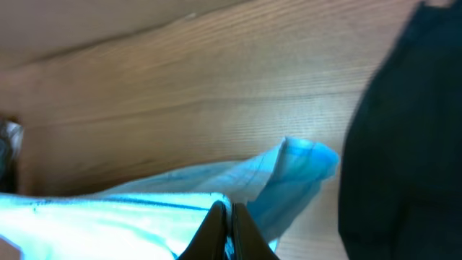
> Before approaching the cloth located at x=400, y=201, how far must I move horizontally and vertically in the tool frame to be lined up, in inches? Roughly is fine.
8 in to the right; 5 in down
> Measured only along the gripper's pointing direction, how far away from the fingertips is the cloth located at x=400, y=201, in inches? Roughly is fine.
6 in
